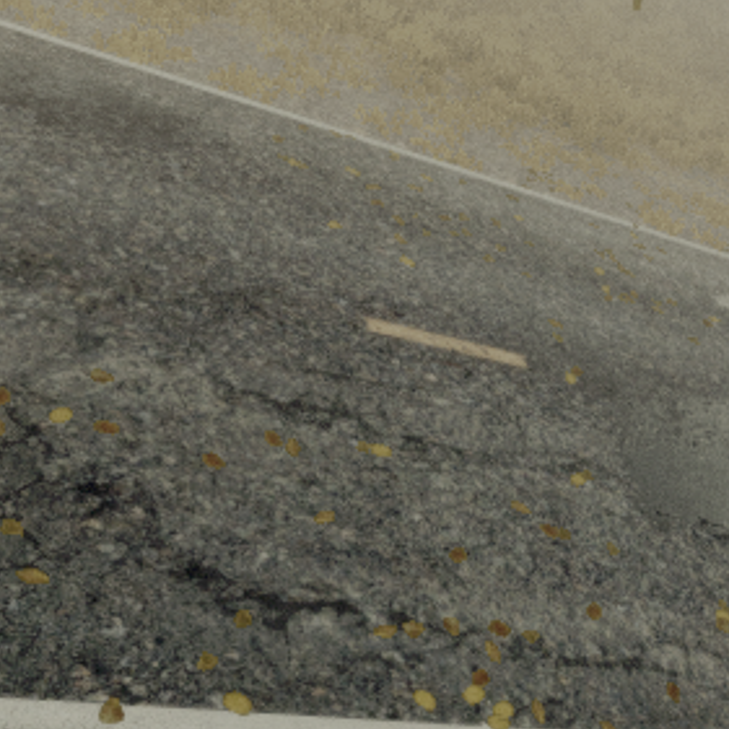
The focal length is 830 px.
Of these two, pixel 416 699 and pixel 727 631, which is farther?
pixel 727 631

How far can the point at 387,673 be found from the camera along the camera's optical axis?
15.5 feet

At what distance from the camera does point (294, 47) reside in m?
11.8

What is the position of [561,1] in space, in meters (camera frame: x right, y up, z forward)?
(3.95, 6.90, 17.82)

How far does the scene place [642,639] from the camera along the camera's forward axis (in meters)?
5.53

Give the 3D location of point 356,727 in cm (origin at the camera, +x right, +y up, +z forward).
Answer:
(-5, -206, 441)

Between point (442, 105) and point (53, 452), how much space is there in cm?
854

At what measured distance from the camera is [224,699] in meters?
4.29

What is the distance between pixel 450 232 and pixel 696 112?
369 inches

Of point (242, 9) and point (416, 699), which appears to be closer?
point (416, 699)

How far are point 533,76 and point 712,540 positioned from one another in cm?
912

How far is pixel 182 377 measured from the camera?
5.97m

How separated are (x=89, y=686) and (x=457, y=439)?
3326mm

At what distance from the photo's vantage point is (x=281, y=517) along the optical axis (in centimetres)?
533

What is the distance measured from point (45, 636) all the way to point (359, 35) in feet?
35.7

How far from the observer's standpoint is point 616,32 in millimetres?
17711

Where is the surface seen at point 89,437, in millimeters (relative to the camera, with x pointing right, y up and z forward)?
(-1706, -494, 5317)

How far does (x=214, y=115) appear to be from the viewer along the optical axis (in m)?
9.17

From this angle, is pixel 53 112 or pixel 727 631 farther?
pixel 53 112

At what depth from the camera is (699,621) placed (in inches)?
230

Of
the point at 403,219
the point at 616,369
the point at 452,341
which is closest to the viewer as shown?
the point at 452,341

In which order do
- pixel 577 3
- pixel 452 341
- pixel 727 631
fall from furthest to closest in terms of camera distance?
1. pixel 577 3
2. pixel 452 341
3. pixel 727 631

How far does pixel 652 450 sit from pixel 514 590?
2.42 m
